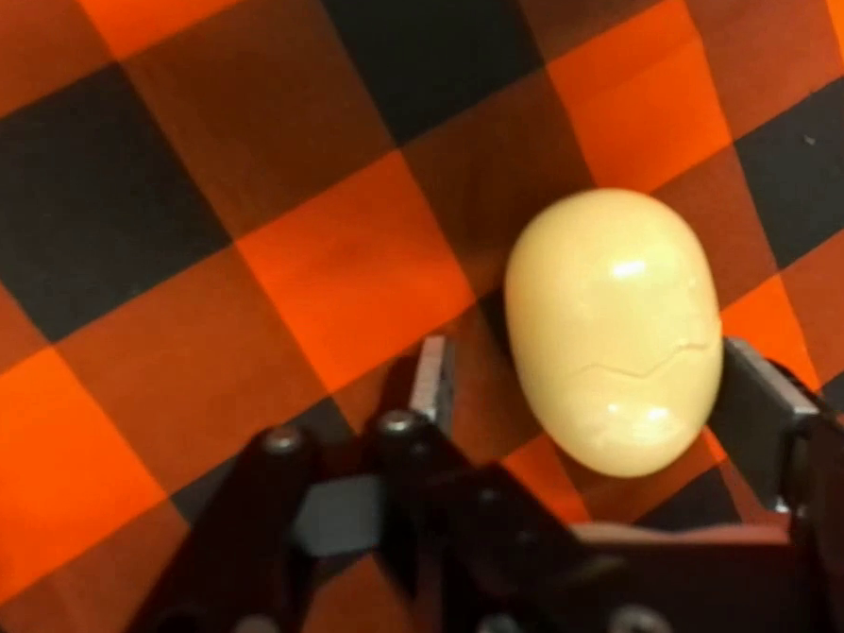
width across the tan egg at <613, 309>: 1.6in
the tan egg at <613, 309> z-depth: 5.2in
